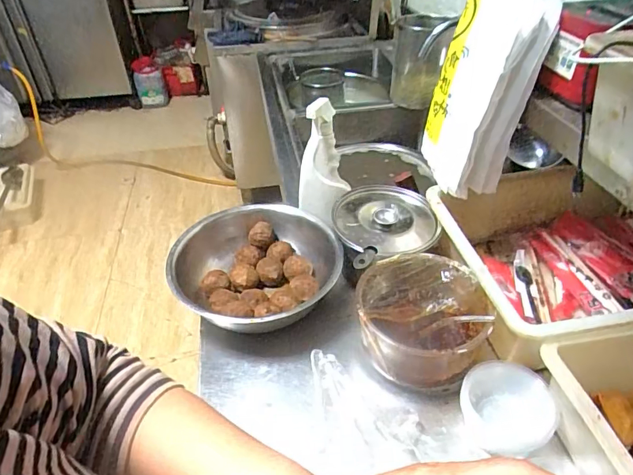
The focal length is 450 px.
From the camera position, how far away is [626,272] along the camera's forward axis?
720mm

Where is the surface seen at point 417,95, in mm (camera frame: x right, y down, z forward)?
(302, -424, 1346)

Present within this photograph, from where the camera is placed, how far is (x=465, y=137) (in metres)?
0.703

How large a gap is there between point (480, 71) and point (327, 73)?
1.093 meters

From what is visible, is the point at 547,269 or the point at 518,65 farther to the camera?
the point at 547,269

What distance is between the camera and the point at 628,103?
415 millimetres

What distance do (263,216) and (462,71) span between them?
394 mm

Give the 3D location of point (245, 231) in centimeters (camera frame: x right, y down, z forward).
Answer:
(-12.7, -1.1, 80.6)

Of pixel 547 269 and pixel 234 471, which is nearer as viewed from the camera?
pixel 234 471

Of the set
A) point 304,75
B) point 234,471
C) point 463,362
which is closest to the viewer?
point 234,471

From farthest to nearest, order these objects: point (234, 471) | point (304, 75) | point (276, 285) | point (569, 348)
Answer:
point (304, 75) → point (276, 285) → point (569, 348) → point (234, 471)

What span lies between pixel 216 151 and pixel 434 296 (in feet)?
7.153

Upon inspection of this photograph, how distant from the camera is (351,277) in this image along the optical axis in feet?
2.580

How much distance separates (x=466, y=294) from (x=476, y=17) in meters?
0.372

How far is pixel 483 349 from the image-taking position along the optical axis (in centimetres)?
59.1

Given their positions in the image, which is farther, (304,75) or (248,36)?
(248,36)

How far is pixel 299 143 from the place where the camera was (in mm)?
1262

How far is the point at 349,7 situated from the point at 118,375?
1925mm

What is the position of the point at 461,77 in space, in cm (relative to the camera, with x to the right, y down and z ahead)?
(20.7, -22.7, 64.4)

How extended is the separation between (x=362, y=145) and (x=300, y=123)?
22.7cm

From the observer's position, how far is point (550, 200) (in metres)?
0.798

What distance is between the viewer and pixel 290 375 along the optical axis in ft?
2.054

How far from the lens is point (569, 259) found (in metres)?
0.749
